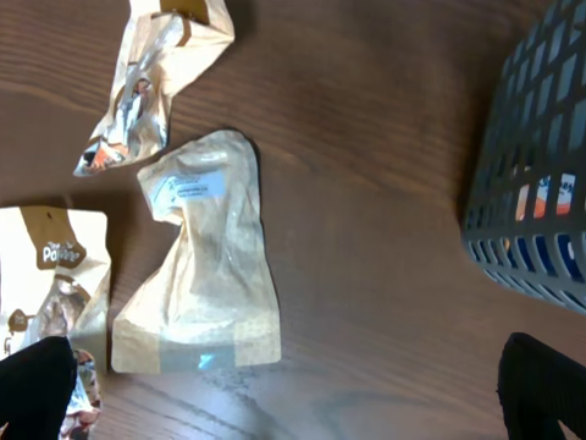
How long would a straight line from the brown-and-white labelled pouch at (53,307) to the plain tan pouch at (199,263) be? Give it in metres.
0.149 meters

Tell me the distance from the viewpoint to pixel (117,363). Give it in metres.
0.313 meters

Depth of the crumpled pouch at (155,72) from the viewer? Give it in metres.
0.362 meters

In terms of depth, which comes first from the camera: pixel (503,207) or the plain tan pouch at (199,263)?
pixel (503,207)

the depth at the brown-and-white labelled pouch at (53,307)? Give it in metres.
0.350 meters

